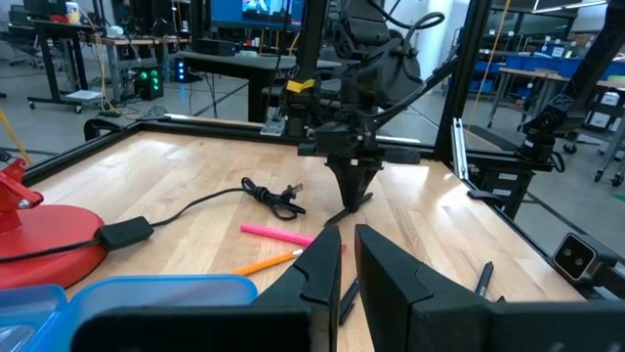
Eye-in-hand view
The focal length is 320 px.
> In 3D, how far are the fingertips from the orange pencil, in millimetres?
around 273 mm
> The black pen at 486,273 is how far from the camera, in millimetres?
around 374 mm
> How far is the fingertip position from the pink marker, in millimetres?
around 302 mm
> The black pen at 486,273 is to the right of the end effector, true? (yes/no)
yes
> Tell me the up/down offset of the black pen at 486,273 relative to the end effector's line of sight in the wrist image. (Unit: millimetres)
down 178 mm
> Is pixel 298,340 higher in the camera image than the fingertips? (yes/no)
no
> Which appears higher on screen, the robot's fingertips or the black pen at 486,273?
the robot's fingertips
